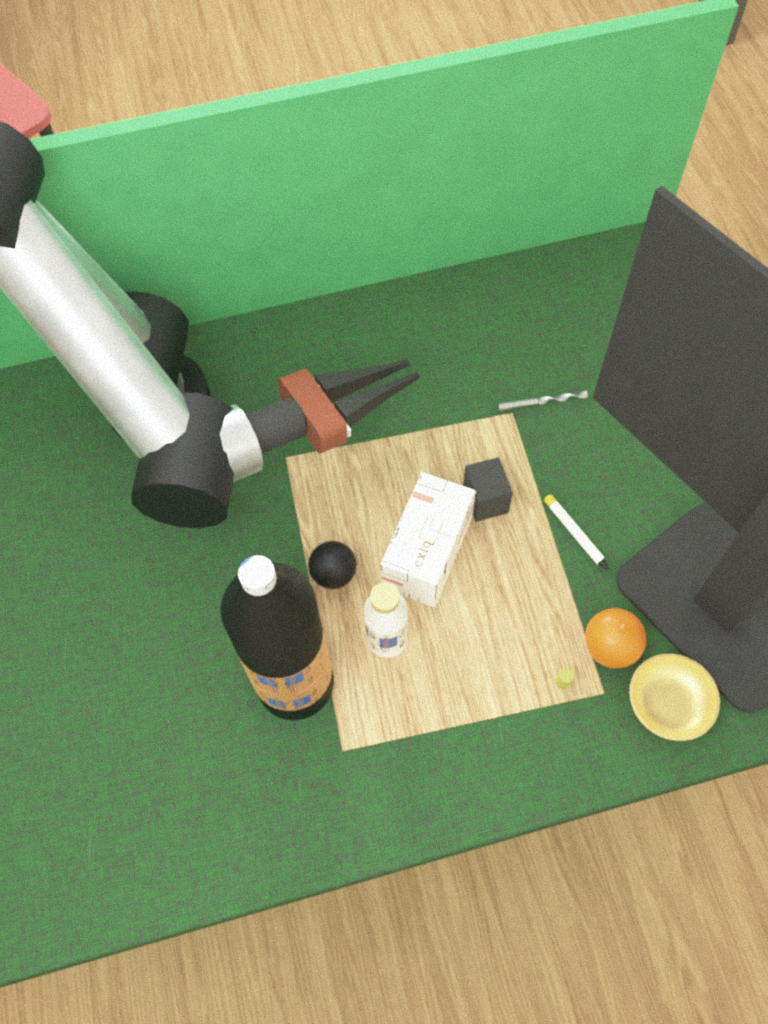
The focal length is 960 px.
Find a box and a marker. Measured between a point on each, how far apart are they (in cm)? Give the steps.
Box: pixel (428, 539), depth ≈ 108.6 cm
Marker: pixel (576, 531), depth ≈ 115.1 cm
Offset across the image ≈ 18.1 cm
Depth offset = 115.1 - 108.6 = 6.5 cm
Straight-line distance = √(offset across the image² + depth offset²) = √(18.1² + 6.5²) = 19.2 cm
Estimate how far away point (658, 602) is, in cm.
110.9
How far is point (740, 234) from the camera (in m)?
2.337
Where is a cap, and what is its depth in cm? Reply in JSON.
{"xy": [564, 678], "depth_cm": 105.2}
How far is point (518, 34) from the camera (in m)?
2.689
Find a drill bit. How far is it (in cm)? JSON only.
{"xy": [539, 401], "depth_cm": 124.1}
